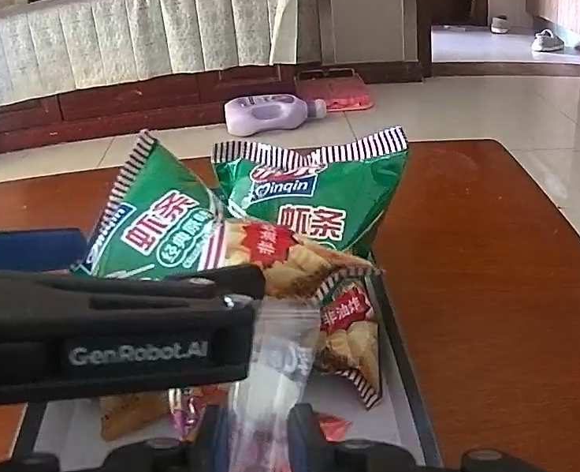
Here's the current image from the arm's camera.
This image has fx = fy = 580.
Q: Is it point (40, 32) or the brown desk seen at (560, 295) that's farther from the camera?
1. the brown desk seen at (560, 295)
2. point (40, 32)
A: 2
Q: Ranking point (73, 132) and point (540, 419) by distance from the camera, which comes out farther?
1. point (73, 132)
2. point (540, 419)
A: 1
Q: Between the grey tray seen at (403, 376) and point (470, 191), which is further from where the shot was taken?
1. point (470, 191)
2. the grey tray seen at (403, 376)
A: 1
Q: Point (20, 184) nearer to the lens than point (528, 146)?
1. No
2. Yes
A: 2
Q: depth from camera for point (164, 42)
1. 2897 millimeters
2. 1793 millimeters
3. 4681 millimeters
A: 2
